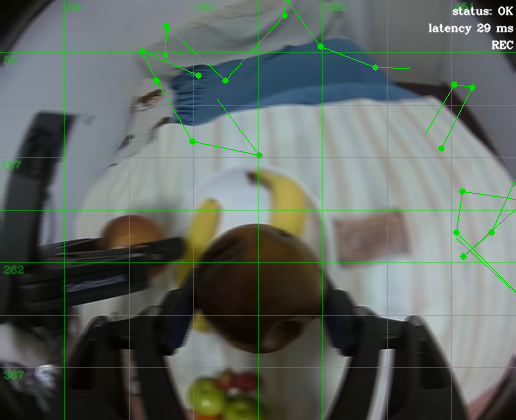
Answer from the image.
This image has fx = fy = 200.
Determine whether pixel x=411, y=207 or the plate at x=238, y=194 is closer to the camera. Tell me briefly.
Pixel x=411, y=207, by the look of it.

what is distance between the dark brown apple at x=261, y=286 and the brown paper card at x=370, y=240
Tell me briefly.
Roughly 15.2 cm.

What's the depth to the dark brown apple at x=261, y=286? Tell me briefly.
7.4 cm, roughly.

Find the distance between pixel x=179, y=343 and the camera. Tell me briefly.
Somewhere near 6.8 cm.

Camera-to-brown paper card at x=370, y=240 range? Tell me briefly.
Approximately 17.5 cm.

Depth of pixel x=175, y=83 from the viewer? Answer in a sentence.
Pixel x=175, y=83 sits about 117.5 cm away.

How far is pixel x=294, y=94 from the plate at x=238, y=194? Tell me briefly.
approx 21.1 cm

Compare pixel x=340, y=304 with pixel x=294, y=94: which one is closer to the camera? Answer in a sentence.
Pixel x=340, y=304 is nearer the lens.

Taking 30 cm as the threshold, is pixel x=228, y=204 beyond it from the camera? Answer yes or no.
no

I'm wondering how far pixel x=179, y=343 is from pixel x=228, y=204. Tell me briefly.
Somewhere around 20.5 cm.

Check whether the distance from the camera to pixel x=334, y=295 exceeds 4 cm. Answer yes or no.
yes

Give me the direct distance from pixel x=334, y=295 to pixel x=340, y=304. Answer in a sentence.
It's about 0.7 cm.

